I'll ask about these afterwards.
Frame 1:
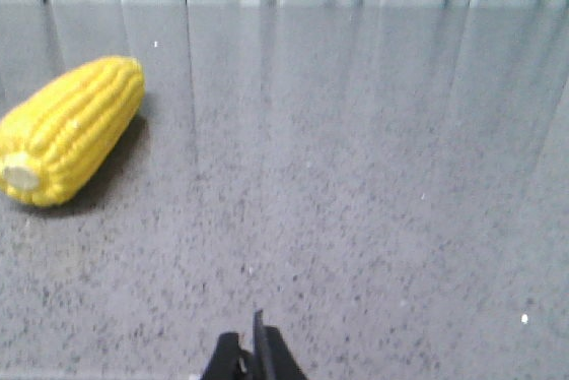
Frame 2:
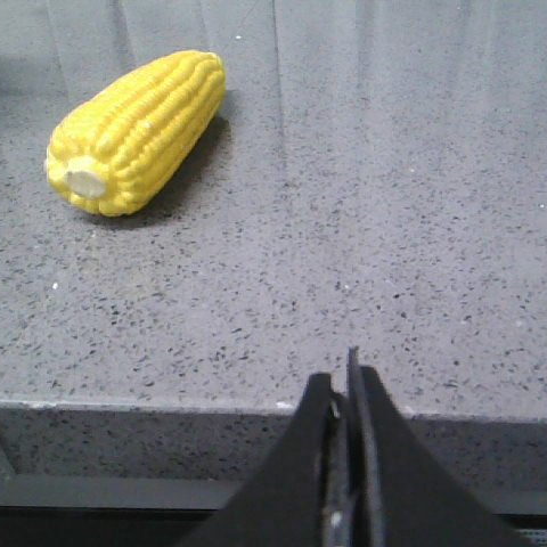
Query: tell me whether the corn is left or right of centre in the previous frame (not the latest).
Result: left
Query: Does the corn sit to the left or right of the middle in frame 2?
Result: left
